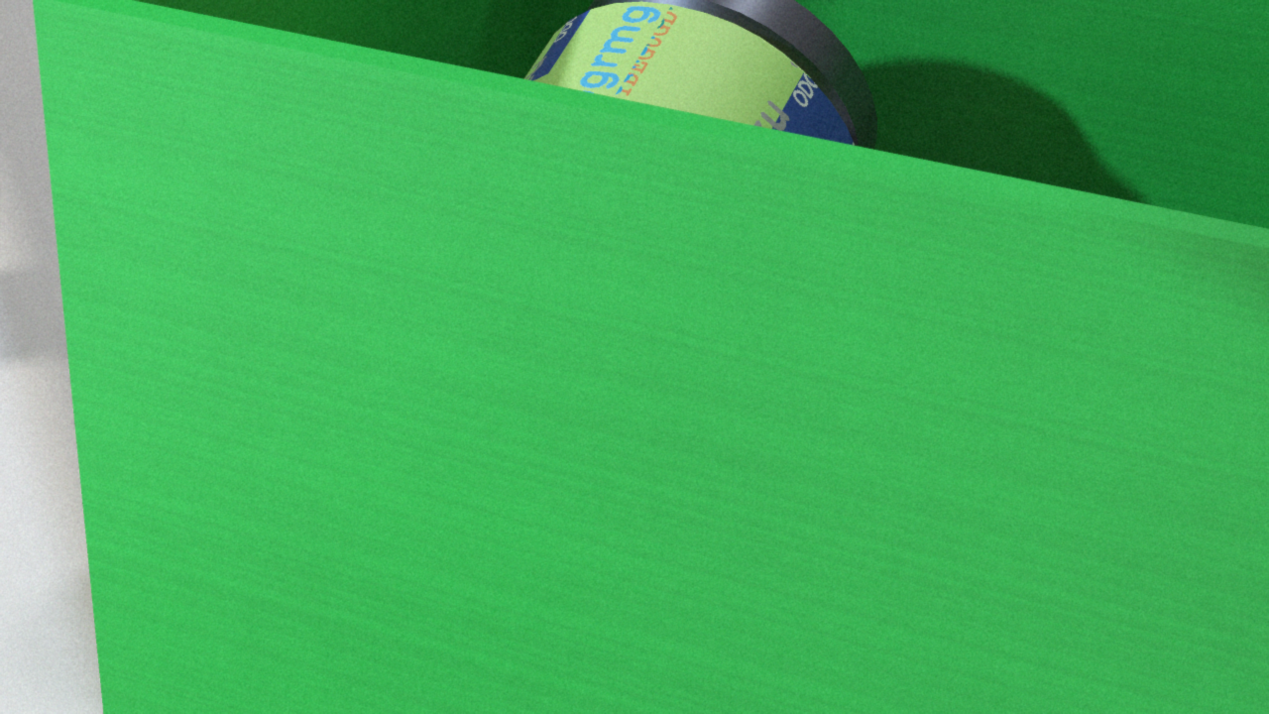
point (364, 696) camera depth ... 460 mm
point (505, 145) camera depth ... 390 mm
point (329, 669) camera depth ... 461 mm
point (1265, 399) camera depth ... 352 mm
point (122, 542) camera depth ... 470 mm
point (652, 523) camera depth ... 411 mm
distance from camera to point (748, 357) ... 388 mm
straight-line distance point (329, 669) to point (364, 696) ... 9 mm
